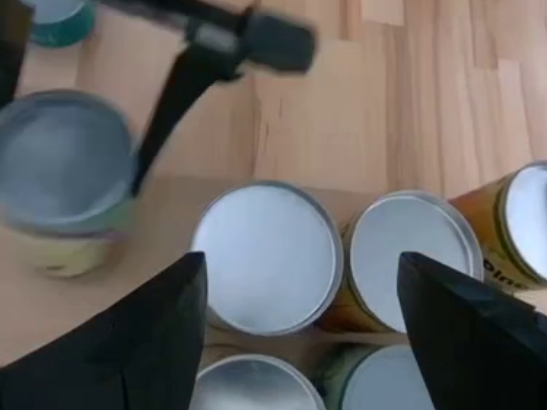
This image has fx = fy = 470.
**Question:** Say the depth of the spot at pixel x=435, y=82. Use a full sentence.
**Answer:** The estimated depth of the spot at pixel x=435, y=82 from the camera is 426 millimeters.

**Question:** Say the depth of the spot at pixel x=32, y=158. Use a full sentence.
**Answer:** The estimated depth of the spot at pixel x=32, y=158 from the camera is 194 millimeters.

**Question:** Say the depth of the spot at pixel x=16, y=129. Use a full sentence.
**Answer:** The estimated depth of the spot at pixel x=16, y=129 from the camera is 197 millimeters.

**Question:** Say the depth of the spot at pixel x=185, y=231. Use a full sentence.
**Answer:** The estimated depth of the spot at pixel x=185, y=231 from the camera is 295 millimeters.

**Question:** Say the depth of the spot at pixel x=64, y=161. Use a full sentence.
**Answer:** The estimated depth of the spot at pixel x=64, y=161 from the camera is 199 millimeters.

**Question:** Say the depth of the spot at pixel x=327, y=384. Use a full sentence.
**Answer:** The estimated depth of the spot at pixel x=327, y=384 from the camera is 233 millimeters.

